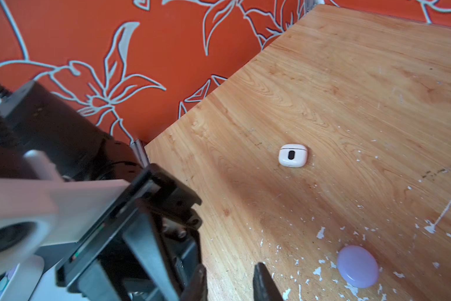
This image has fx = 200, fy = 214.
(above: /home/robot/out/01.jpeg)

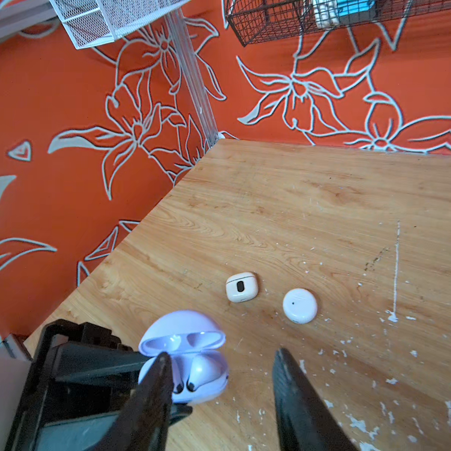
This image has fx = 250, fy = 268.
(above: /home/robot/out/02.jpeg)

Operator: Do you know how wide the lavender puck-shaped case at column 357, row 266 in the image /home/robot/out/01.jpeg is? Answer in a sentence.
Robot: It measures about 0.049 m.
